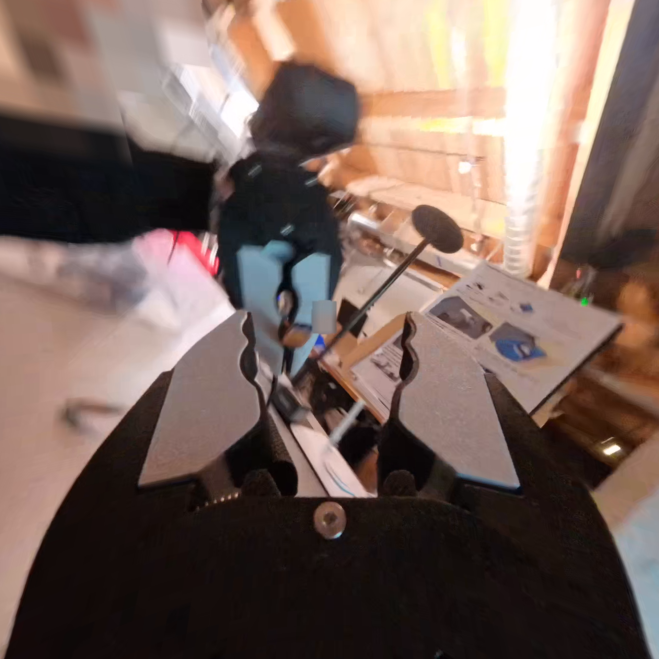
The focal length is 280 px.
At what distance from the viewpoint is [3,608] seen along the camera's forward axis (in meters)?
0.126

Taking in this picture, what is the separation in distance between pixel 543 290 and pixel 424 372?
669 mm

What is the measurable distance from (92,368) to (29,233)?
137 millimetres

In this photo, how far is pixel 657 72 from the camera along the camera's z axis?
130.3 centimetres

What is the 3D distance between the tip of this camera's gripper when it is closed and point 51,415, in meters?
0.235

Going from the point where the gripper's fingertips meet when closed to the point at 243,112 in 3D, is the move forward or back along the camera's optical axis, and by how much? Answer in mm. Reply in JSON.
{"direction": "forward", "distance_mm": 4715}

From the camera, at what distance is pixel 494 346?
540 millimetres

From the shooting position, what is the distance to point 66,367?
25.8cm

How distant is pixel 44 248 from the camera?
0.319 m

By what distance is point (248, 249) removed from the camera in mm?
184

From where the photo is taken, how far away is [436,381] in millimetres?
86

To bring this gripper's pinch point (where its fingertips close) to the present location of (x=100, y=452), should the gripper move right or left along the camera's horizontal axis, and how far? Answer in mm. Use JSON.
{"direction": "left", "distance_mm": 53}

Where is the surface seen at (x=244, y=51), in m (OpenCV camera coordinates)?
(-1.233, -4.053, 4.028)

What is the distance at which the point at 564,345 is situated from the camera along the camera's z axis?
1.653 ft

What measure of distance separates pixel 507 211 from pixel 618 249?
2.899 ft

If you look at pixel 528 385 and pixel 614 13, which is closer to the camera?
pixel 528 385

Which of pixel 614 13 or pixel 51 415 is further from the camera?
pixel 614 13

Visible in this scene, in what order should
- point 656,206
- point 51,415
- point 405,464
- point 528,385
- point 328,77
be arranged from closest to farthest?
1. point 405,464
2. point 328,77
3. point 51,415
4. point 528,385
5. point 656,206

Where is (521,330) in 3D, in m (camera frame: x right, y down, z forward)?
(0.379, 0.002, 0.545)

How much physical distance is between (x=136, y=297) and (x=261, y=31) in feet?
17.411

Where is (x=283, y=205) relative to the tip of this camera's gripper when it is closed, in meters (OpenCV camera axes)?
(-0.031, -0.077, 0.046)

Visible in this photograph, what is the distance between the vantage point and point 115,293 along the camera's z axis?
39.7 centimetres

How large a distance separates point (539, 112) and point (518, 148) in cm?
21.4

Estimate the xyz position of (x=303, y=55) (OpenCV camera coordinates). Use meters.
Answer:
(-0.324, -3.424, 3.458)

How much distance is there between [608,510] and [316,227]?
530.2 cm

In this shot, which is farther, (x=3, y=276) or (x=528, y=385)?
(x=528, y=385)

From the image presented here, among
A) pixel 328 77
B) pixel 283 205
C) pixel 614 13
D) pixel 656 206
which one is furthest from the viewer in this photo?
pixel 656 206
